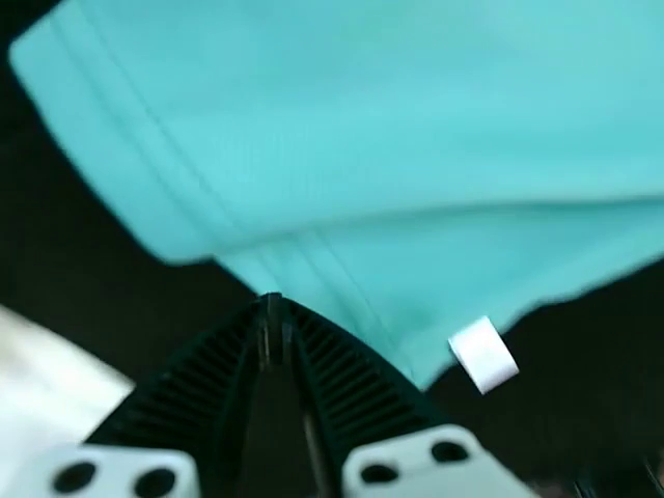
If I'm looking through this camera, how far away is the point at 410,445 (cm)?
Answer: 7.8 centimetres
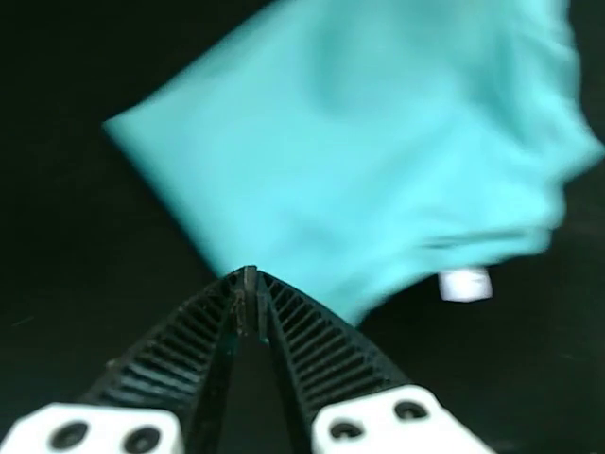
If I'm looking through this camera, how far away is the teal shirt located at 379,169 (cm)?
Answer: 19.9 centimetres
